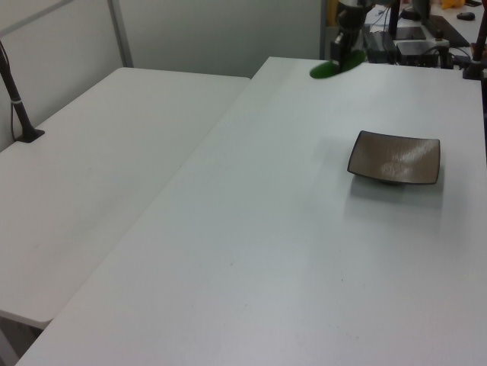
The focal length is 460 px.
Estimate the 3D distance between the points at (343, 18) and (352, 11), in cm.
2.8
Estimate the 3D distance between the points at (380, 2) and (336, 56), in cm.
22.2
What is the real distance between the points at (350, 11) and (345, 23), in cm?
3.0
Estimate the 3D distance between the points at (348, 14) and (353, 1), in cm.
3.6
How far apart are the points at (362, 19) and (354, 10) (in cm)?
3.1
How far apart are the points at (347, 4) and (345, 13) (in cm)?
2.6
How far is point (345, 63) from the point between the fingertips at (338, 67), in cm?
2.3
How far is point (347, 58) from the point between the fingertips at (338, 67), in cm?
3.1
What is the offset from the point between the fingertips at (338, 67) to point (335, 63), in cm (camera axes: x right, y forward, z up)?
-1.6, -3.8, 0.0
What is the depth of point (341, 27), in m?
1.131
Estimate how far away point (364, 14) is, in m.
1.108
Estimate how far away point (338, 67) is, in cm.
120.9
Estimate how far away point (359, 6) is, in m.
1.079
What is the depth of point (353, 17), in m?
1.103
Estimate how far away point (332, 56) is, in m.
1.174
